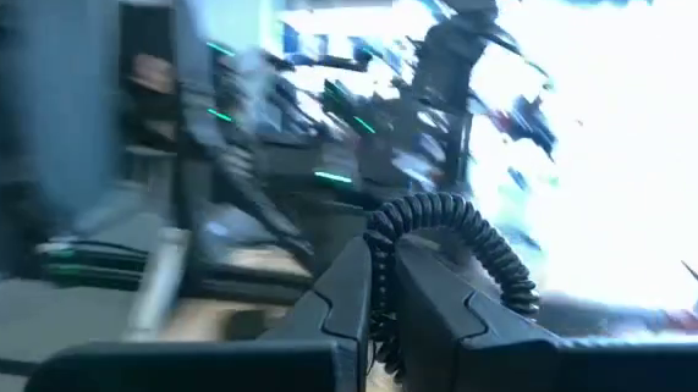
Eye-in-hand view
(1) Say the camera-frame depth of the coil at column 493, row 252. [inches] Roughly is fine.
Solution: 4 inches
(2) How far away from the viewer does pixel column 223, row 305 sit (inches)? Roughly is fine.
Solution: 22 inches
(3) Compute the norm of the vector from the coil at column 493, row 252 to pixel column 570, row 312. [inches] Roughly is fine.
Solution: 22 inches
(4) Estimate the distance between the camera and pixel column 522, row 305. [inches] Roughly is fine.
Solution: 4 inches
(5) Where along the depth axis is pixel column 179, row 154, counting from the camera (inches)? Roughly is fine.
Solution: 21 inches
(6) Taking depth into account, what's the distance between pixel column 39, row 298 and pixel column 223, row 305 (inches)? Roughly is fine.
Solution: 10 inches
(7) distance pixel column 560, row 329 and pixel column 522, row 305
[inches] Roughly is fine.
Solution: 20 inches
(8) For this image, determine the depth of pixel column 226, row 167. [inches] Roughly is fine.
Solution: 22 inches
